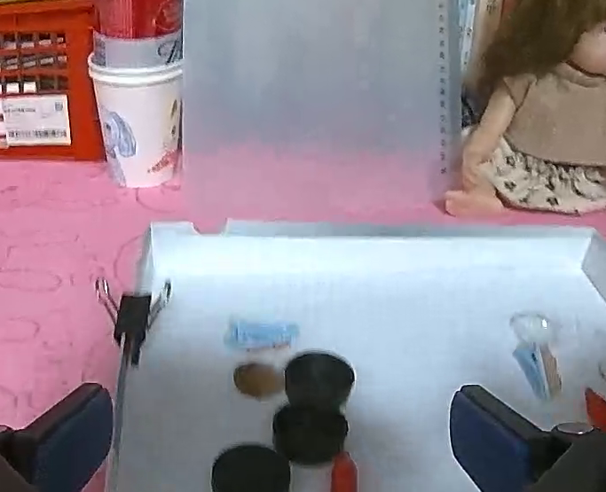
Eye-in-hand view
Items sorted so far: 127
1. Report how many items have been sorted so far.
So far, 127 items have been sorted.
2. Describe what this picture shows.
A gripper's two dark fingers reach over a shallow white tray holding black round objects and other small items, with paper cups, an orange basket and a doll behind it.
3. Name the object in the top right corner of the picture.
It is a doll with brown hair.
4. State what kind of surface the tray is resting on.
The tray is resting on a pink surface with a faint looping pattern.
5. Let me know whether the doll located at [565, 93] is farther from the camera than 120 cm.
No
